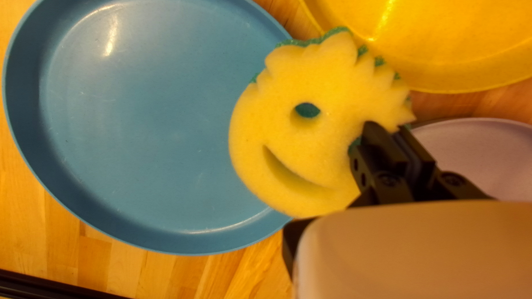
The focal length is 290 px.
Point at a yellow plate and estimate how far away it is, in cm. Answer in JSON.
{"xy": [453, 43], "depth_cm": 21.1}
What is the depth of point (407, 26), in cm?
20.6
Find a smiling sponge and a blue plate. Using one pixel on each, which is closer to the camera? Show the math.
Smiling sponge: pixel (324, 88), depth ≈ 13.8 cm
Blue plate: pixel (130, 71), depth ≈ 22.8 cm
Compare the depths: 13.8 < 22.8
Closer: smiling sponge
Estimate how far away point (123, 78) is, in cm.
23.1
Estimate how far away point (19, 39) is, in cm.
19.9
